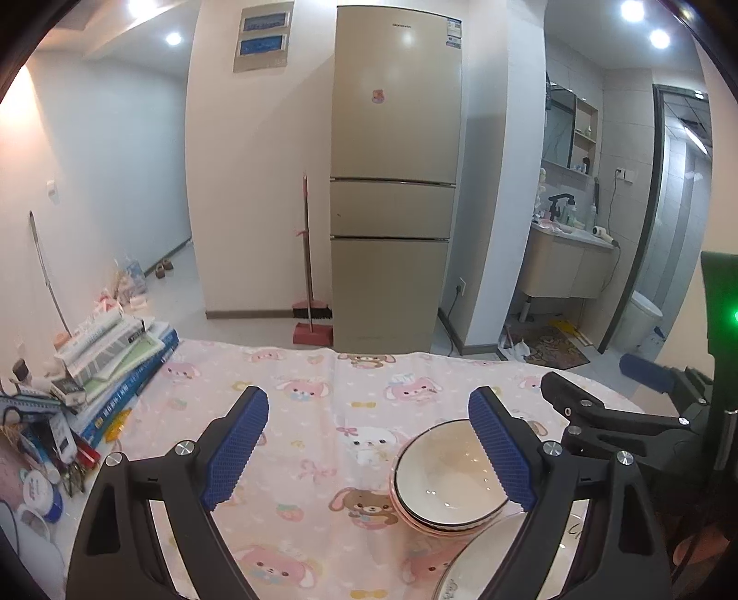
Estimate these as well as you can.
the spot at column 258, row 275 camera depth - 1691 millimetres
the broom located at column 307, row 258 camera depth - 1386 millimetres
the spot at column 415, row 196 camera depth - 1082 millimetres
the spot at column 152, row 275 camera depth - 2438 millimetres
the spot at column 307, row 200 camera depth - 1265 millimetres
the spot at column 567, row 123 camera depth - 1254 millimetres
